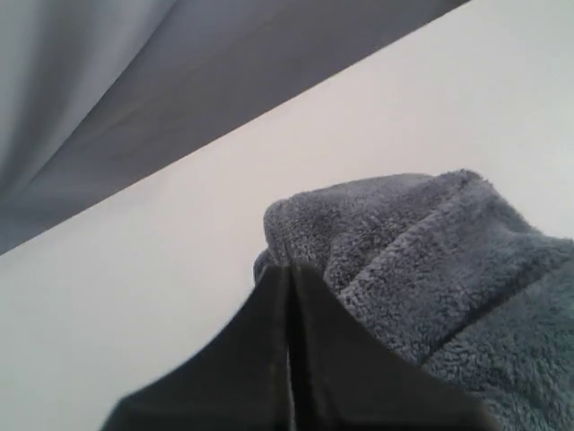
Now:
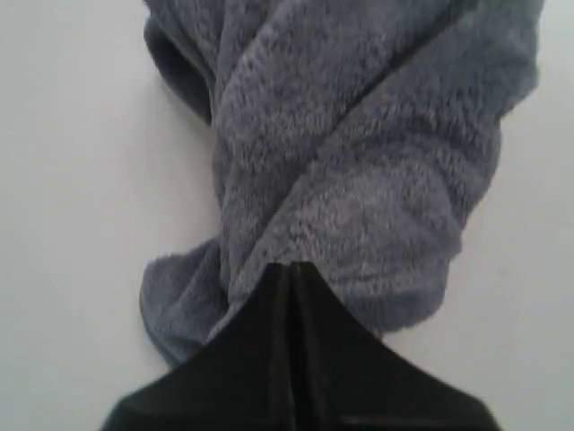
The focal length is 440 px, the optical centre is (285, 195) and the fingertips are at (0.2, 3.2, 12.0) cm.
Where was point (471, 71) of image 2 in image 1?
[542, 333]
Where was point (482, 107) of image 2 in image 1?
[556, 368]
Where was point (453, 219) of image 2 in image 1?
out of view
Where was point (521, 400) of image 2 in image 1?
out of view
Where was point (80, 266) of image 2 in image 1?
out of view
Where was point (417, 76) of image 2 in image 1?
[493, 331]
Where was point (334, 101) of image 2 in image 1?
[420, 341]
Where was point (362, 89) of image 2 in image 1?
[444, 335]
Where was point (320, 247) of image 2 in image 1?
out of view
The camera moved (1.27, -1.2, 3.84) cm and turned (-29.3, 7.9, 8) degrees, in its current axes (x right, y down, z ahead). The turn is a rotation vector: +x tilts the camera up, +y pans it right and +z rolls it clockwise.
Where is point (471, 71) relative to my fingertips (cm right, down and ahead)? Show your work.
Match in image 1: (542, 333)
Lens distortion: small
Corrected for the turn = (542, 333) rotated by (29.3, -7.9, -8) degrees = (464, 71)
Shift in x = 464 - 471 = -7 px, too small to triangulate
Estimated depth: about 15.9 cm
Right of the camera = (x - centre x) * depth / focal length = (471 - 285) * 15.9 / 440 = 6.7 cm
Down from the camera = (y - centre y) * depth / focal length = (71 - 195) * 15.9 / 440 = -4.5 cm
Offset = (right, down, depth) - fingertips = (6.7, -4.5, 15.9) - (0.2, 3.2, 12.0) = (6.5, -7.7, 3.9) cm
Between the fingers? no
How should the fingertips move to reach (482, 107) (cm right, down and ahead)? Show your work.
Match in image 1: (556, 368)
Lens distortion: small
Corrected for the turn = (556, 368) rotated by (29.3, -7.9, -8) degrees = (473, 100)
Shift in x = 473 - 482 = -9 px, too small to triangulate
Estimated depth: about 15.8 cm
Right of the camera = (x - centre x) * depth / focal length = (482 - 285) * 15.8 / 440 = 7.1 cm
Down from the camera = (y - centre y) * depth / focal length = (107 - 195) * 15.8 / 440 = -3.2 cm
Offset = (right, down, depth) - fingertips = (7.1, -3.2, 15.8) - (0.2, 3.2, 12.0) = (6.9, -6.4, 3.8) cm
Between the fingers? no
